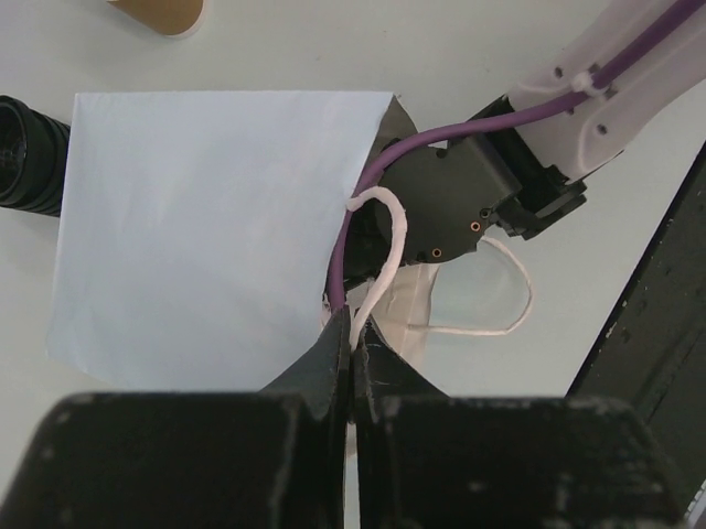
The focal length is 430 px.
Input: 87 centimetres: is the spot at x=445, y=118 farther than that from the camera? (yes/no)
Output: no
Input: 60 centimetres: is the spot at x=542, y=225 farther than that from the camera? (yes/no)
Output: no
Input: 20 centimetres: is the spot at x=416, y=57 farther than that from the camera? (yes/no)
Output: yes
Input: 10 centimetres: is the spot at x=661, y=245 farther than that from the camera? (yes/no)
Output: yes
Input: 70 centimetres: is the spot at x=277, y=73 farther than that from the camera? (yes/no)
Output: no
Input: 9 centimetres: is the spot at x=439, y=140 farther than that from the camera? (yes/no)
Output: yes
